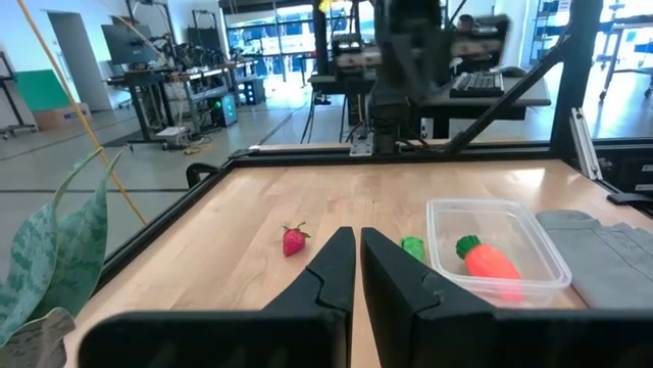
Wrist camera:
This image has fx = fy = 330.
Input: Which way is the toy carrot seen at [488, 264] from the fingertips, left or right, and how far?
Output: The lateral move that lines the hand up with the toy carrot seen at [488, 264] is 15.8 cm right.
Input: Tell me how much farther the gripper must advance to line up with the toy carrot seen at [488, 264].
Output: The forward offset of the toy carrot seen at [488, 264] from the gripper's fingertips along the gripper's axis is 20.4 cm.
